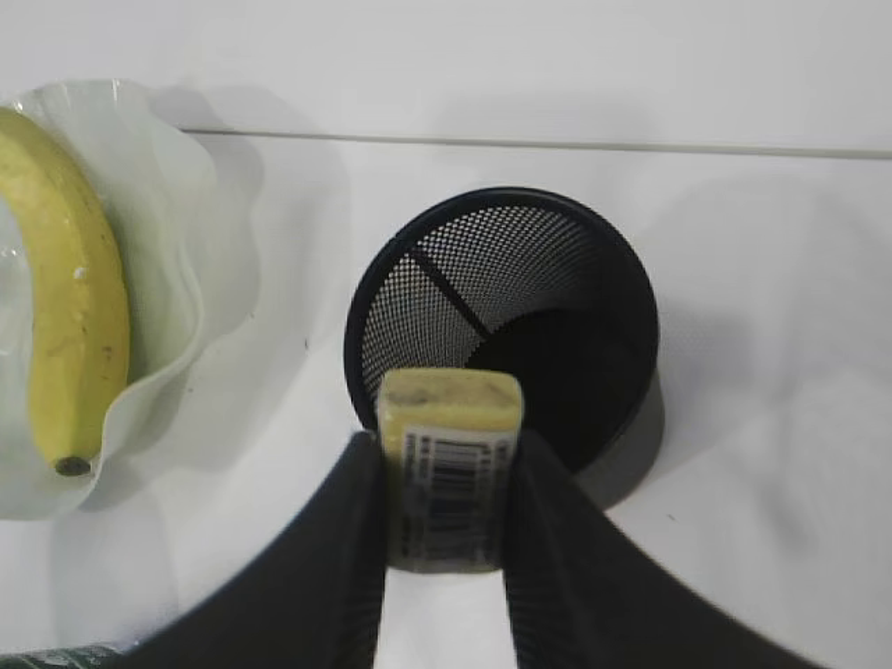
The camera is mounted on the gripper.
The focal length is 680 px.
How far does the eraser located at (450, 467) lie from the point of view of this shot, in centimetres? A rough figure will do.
about 10 centimetres

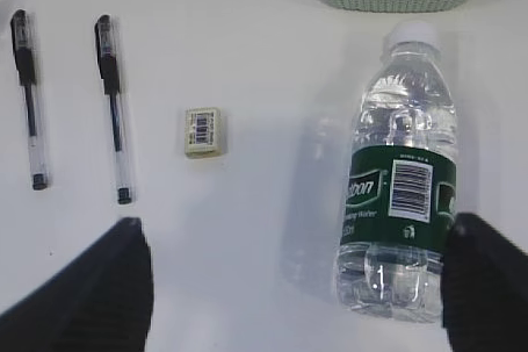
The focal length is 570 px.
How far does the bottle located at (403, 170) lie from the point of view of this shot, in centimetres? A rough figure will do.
about 30 centimetres

